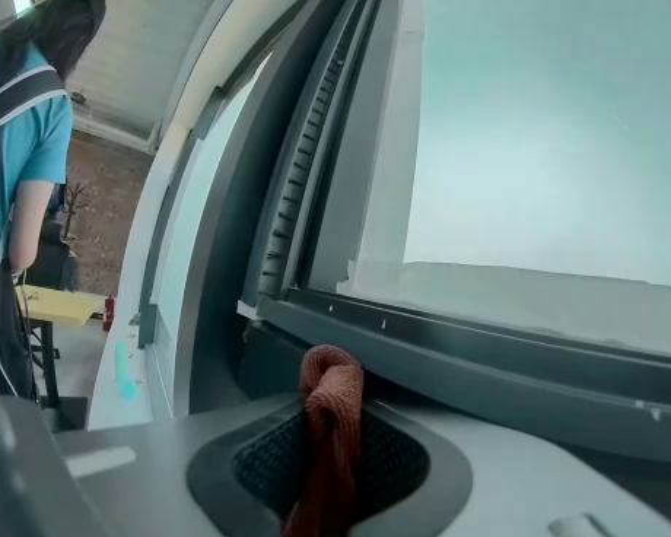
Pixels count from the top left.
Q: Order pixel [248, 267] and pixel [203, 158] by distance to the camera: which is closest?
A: Pixel [248, 267]
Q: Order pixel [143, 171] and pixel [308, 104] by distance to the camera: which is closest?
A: Pixel [308, 104]
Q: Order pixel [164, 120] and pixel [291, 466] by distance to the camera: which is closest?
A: Pixel [291, 466]
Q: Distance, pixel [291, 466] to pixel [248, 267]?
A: 13.7 cm
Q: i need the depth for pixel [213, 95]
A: 152.4 cm
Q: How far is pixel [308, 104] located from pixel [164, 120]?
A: 350.0 cm
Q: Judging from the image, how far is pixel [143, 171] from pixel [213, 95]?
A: 200.7 cm
